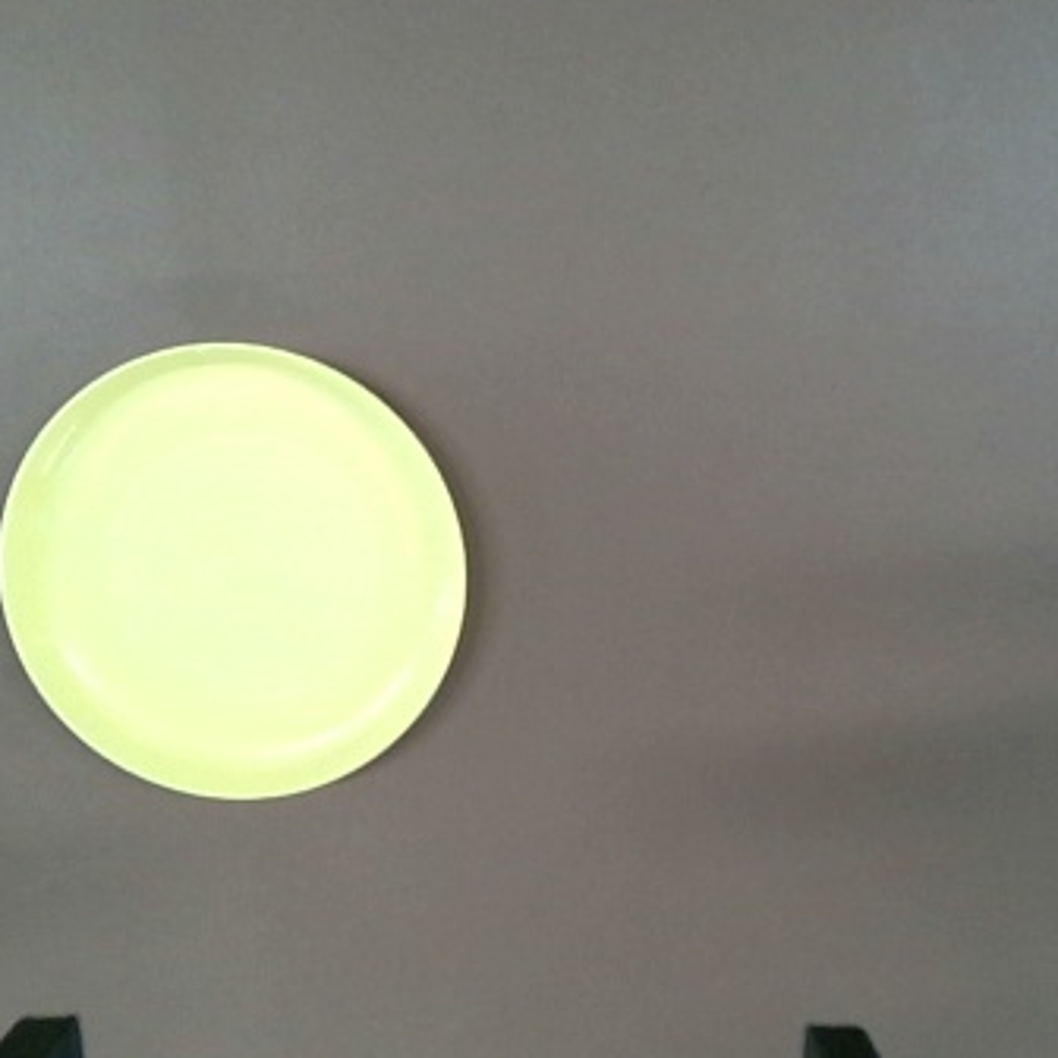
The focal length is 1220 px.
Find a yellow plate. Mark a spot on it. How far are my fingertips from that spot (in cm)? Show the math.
Where the fingertips would meet: pixel (456, 1056), depth ≈ 16.4 cm
Yellow plate: pixel (231, 552), depth ≈ 49.8 cm
Ahead = object depth - fingertip depth = 49.8 - 16.4 = 33.4 cm
Right of the fingertips ≈ -11.4 cm
Down from the fingertips ≈ -8.4 cm
Straight-line distance = √(ahead² + right² + down²) = √(33.4² + (-11.4)² + (-8.4)²) = 36.3 cm
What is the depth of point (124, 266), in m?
0.479
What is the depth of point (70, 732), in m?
0.516
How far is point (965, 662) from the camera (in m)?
0.521
